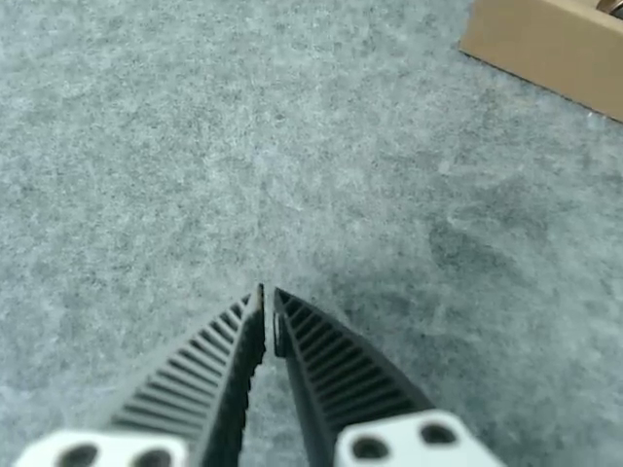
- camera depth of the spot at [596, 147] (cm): 16.7
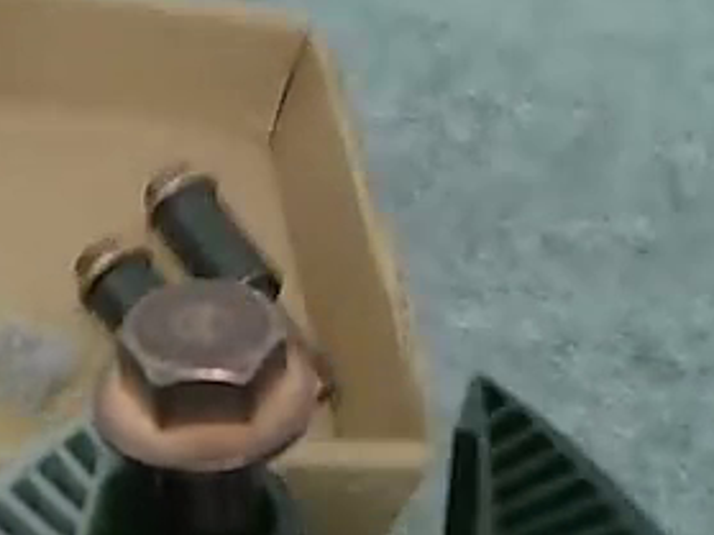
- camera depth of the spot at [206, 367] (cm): 11.2
